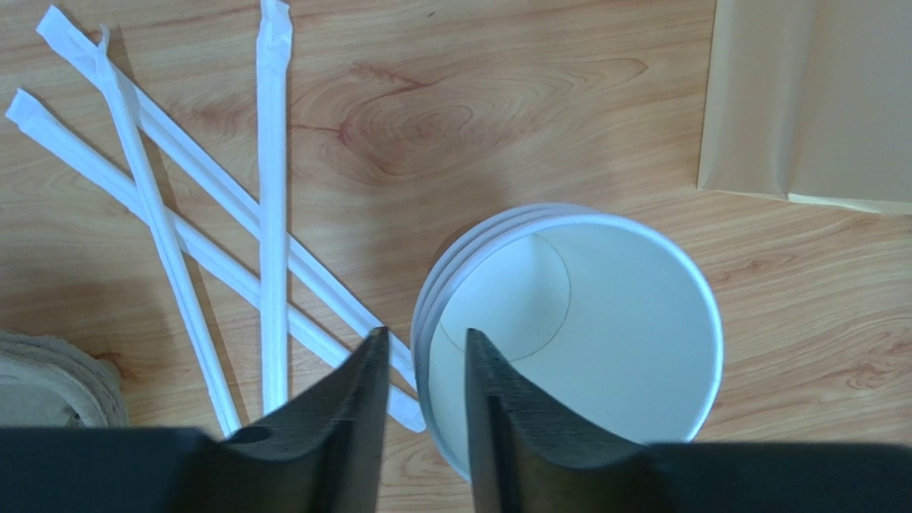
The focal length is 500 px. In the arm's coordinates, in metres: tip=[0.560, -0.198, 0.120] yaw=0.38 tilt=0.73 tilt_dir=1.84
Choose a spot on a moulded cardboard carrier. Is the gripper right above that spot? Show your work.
Moulded cardboard carrier: at (15, 378)
Spot straight below the gripper: (428, 342)
Error right in the image: about -0.148 m
Error up in the image: about -0.024 m
Image right, in the arm's axes = (cos(yaw), sin(yaw)) = (cos(0.38), sin(0.38)) = (0.929, 0.371)
Image up, in the arm's axes = (-sin(yaw), cos(yaw)) = (-0.371, 0.929)
Move = error right * image right + error up * image up = -0.148 * (0.929, 0.371) + (-0.024) * (-0.371, 0.929) = (-0.129, -0.077) m
New position = tip + move = (0.560, -0.198) + (-0.129, -0.077) = (0.431, -0.275) m
Distance to move = sqrt((-0.129)^2 + (-0.077)^2) = 0.150 m
Lined up (within 0.02 m)? 0.150 >= 0.02, so no
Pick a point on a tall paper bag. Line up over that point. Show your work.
Tall paper bag: at (818, 104)
Spot straight below the gripper: (428, 342)
Error right in the image: about 0.149 m
Error up in the image: about 0.081 m
Image right, in the arm's axes = (cos(yaw), sin(yaw)) = (cos(0.38), sin(0.38)) = (0.929, 0.371)
Image up, in the arm's axes = (-sin(yaw), cos(yaw)) = (-0.371, 0.929)
Move = error right * image right + error up * image up = 0.149 * (0.929, 0.371) + 0.081 * (-0.371, 0.929) = (0.108, 0.131) m
New position = tip + move = (0.560, -0.198) + (0.108, 0.131) = (0.668, -0.067) m
Distance to move = sqrt(0.108^2 + 0.131^2) = 0.170 m
Lined up before moving (within 0.02 m)? 0.170 >= 0.02, so no
